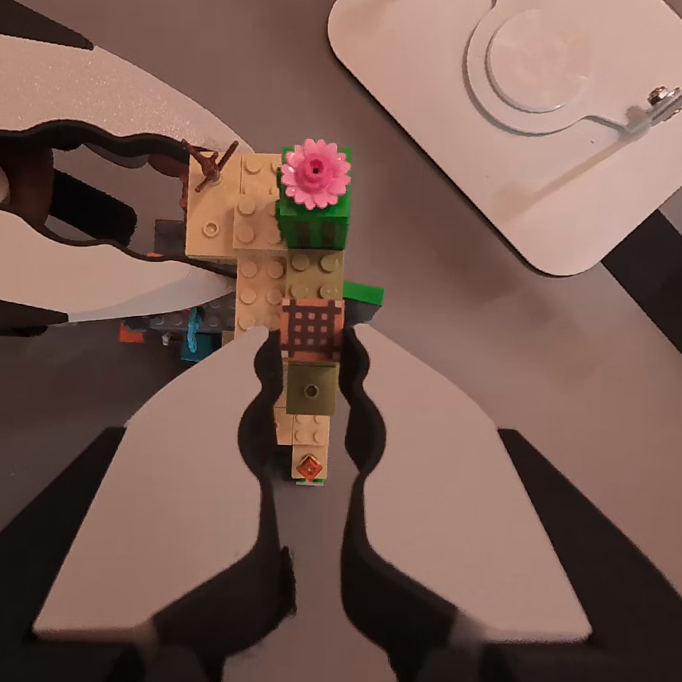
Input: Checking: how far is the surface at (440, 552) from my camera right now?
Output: 7.2 cm
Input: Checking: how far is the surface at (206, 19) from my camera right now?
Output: 34.4 cm
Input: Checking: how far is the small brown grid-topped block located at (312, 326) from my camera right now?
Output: 13.4 cm
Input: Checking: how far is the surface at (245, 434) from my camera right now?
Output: 9.3 cm
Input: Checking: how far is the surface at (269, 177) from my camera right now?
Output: 16.3 cm
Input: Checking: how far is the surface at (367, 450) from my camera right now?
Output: 9.8 cm
